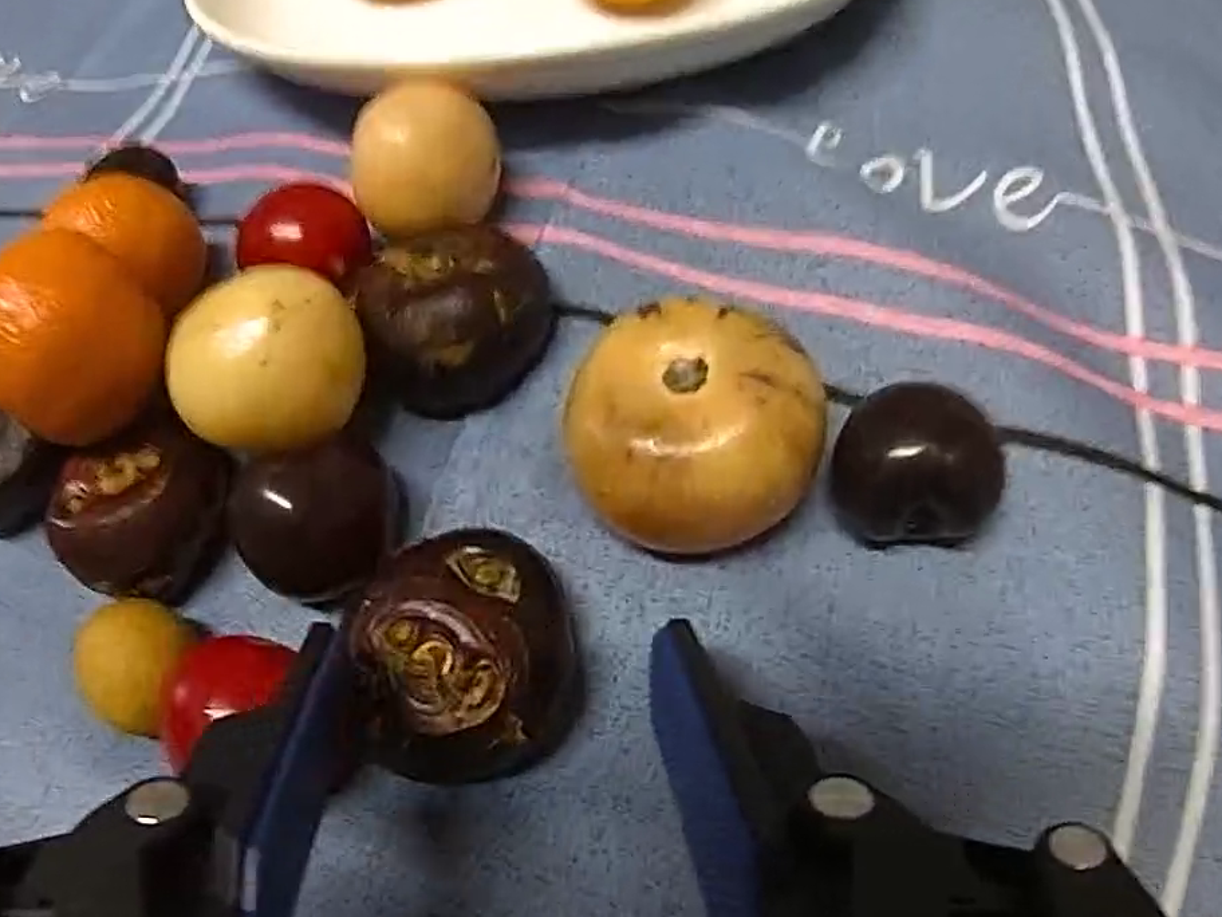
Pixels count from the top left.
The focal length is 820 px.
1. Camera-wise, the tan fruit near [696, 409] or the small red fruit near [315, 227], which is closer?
Looking at the tan fruit near [696, 409] and the small red fruit near [315, 227], the camera sits closer to the tan fruit.
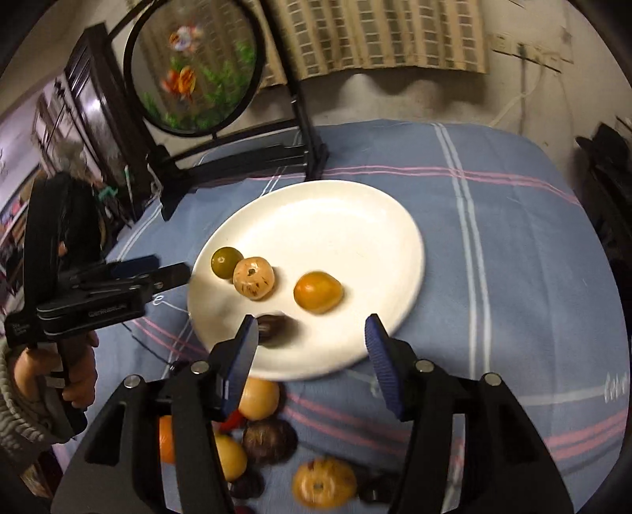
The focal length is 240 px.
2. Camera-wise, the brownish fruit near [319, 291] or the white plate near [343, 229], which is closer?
Looking at the brownish fruit near [319, 291] and the white plate near [343, 229], the camera sits closer to the brownish fruit.
